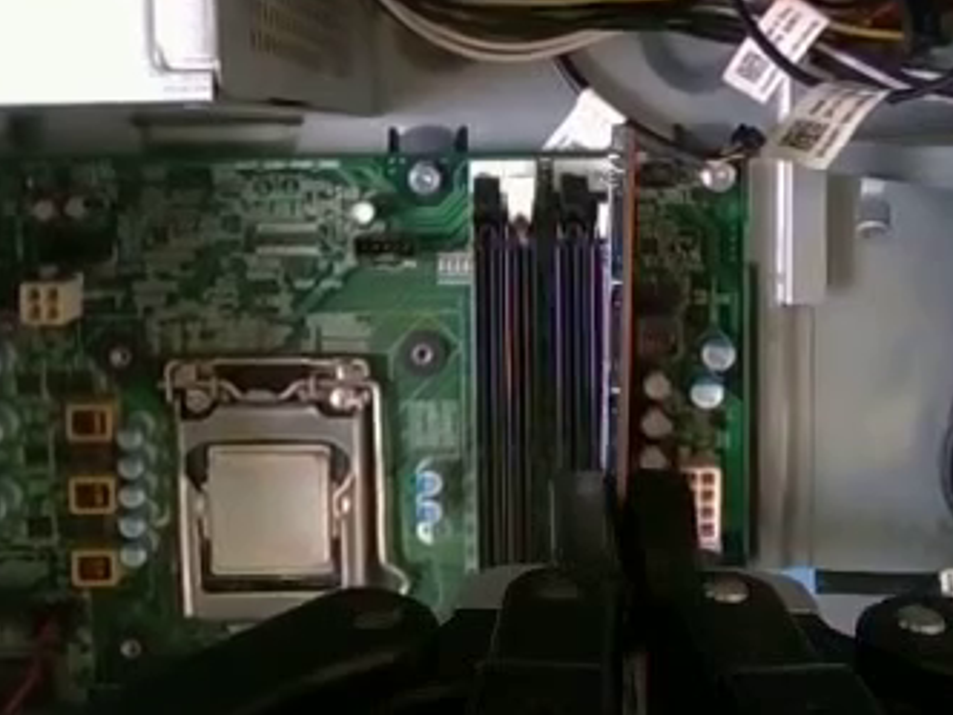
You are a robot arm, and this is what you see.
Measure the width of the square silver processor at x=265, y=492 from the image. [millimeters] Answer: 31 millimeters
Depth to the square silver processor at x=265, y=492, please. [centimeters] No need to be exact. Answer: Roughly 28 centimeters from the viewpoint.
